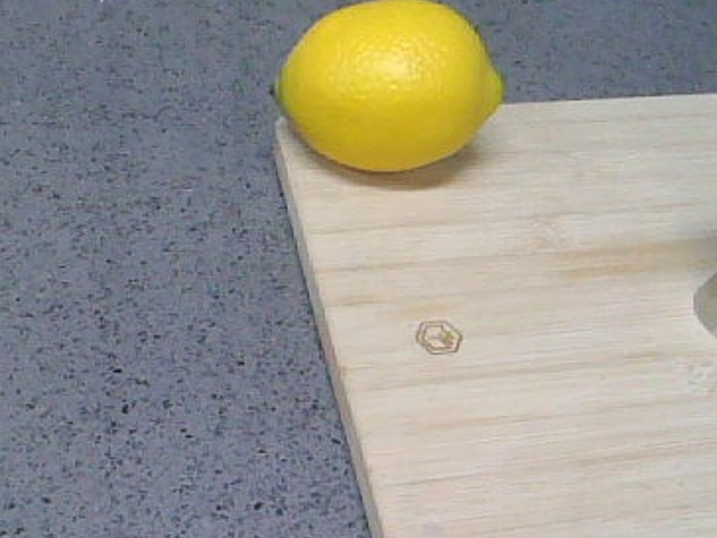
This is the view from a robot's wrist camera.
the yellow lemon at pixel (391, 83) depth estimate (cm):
37
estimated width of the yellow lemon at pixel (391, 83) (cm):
8
